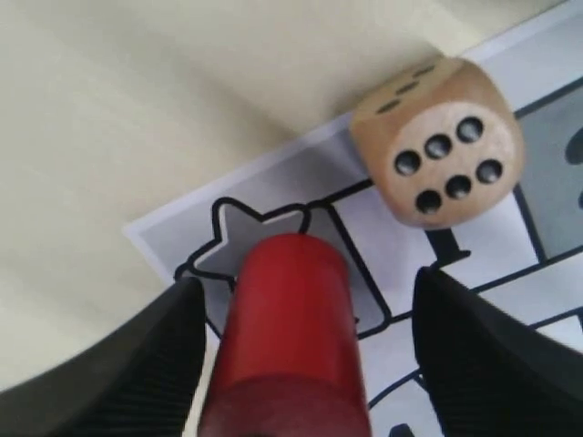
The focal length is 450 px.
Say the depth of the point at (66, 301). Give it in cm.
14.3
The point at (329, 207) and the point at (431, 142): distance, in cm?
4.4
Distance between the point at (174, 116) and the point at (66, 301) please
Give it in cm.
7.2
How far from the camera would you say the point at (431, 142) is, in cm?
8.9
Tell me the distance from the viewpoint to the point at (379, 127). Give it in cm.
9.1
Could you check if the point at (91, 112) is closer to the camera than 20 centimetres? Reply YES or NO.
YES
